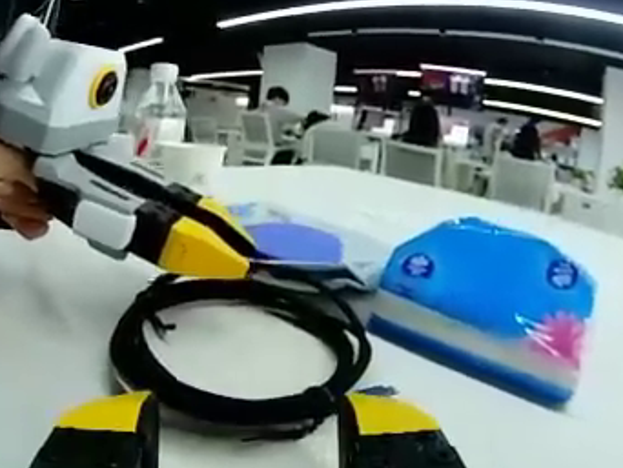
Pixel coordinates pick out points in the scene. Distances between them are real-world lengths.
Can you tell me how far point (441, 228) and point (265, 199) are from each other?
1.384 ft

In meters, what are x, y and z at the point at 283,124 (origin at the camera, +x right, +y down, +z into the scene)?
(-0.260, -1.089, 3.740)

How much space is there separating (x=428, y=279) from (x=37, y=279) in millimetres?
259

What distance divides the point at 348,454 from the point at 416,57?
16.494ft

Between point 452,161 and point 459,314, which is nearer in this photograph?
point 459,314

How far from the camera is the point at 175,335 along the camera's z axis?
19.4 cm

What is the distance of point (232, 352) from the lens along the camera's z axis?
0.624ft

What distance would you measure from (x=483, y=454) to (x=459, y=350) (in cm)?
7.4

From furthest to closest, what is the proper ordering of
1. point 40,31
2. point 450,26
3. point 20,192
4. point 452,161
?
point 450,26
point 452,161
point 20,192
point 40,31

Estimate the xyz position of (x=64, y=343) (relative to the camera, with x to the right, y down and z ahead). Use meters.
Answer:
(-0.124, 0.058, 0.162)

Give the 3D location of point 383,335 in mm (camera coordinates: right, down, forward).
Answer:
(45, 61, 228)

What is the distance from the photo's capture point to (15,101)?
157 mm

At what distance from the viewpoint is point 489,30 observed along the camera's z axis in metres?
3.82

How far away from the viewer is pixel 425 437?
0.08m

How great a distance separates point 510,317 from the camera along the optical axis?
18.7 cm

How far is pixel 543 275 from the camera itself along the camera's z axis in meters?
0.19

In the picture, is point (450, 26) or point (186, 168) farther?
point (450, 26)

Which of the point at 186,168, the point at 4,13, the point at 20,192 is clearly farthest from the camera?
the point at 4,13

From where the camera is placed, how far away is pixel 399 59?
442.2cm

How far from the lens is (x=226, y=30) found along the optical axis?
171.63 inches

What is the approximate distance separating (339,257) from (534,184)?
8.300 ft

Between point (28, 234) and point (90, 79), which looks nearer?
point (90, 79)

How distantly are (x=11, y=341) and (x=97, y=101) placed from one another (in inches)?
5.79
